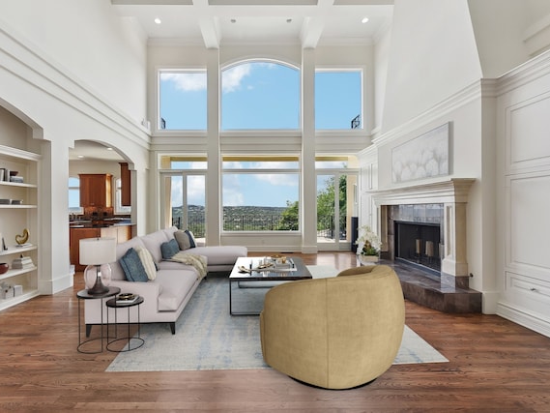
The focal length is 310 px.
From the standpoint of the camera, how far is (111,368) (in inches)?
92.3

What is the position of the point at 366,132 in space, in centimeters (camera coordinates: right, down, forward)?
(251, -202, 866)

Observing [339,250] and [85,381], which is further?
[339,250]

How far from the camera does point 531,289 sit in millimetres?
3289

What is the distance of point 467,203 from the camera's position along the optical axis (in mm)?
3908

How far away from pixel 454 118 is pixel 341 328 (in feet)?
11.3

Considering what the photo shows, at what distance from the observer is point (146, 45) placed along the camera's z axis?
324 inches

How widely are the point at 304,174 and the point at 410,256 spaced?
3641 millimetres

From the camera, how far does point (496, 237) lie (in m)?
3.69

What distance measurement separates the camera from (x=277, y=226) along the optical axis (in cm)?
873

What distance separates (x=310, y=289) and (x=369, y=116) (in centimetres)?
774

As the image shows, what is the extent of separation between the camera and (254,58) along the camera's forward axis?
337 inches

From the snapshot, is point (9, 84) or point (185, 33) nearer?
point (9, 84)

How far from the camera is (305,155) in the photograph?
8.29 meters

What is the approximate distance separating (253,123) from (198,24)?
108 inches

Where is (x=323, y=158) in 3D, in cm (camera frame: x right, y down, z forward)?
(135, -136, 883)

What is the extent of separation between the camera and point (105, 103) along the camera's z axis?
225 inches

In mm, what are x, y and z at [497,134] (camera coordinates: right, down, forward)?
(2530, -817, 3659)

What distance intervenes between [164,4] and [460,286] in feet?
23.1

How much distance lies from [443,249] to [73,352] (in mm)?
4356

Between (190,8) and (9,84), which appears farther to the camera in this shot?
(190,8)

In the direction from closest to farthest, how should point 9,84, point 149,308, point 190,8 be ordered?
point 149,308
point 9,84
point 190,8

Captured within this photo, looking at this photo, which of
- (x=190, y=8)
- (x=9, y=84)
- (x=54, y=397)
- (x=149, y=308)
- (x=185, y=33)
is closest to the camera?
(x=54, y=397)
